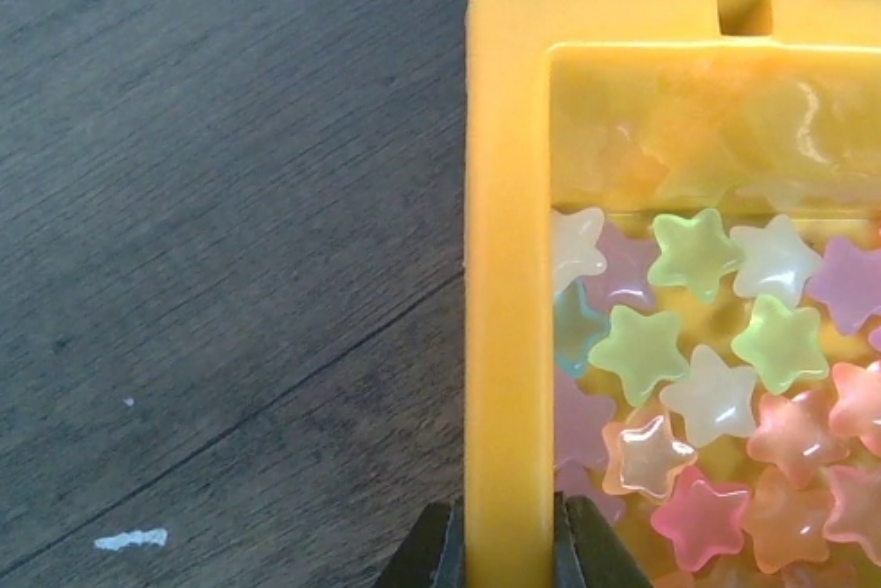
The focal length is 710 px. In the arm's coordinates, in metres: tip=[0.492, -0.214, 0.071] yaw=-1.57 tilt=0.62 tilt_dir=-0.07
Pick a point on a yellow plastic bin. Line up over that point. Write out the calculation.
Yellow plastic bin: pixel (628, 98)
Going straight down, the gripper lands at: (510, 539)
Error right in the picture ≈ 0.017 m
Error up in the picture ≈ 0.061 m
Picture right, in the arm's axes = (cos(yaw), sin(yaw)) = (cos(-1.57), sin(-1.57)) = (0.001, -1.000)
Picture up, in the arm's axes = (-sin(yaw), cos(yaw)) = (1.000, 0.001)
Move = error right · picture right + error up · picture up = 0.017 · (0.001, -1.000) + 0.061 · (1.000, 0.001) = (0.061, -0.017) m
Target = tip + move = (0.492, -0.214) + (0.061, -0.017) = (0.553, -0.231) m
Distance to move = √(0.061² + (-0.017)²) = 0.063 m
Already lined up (within 0.02 m)? 0.063 ≥ 0.02, so no
